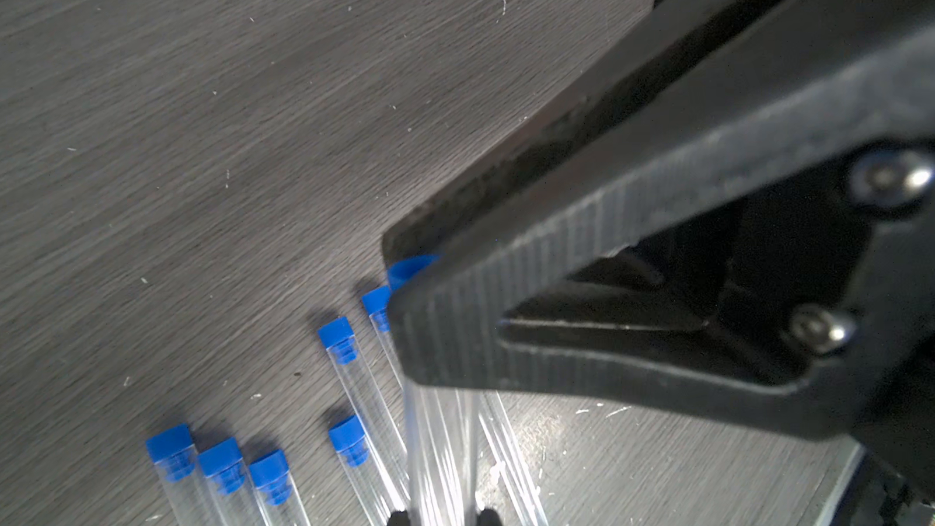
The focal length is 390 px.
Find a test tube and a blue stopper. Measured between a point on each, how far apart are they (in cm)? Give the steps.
Test tube: pixel (377, 494), depth: about 19.8 cm
Blue stopper: pixel (268, 469), depth: about 17.7 cm
Difference in the image plane: about 5.0 cm
Depth difference = 19.8 - 17.7 = 2.1 cm
Distance = sqrt(difference in the image plane^2 + depth difference^2) = sqrt(5.0^2 + 2.1^2) = 5.4 cm
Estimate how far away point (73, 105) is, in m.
0.179
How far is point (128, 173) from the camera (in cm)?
18.2
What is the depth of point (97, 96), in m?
0.182
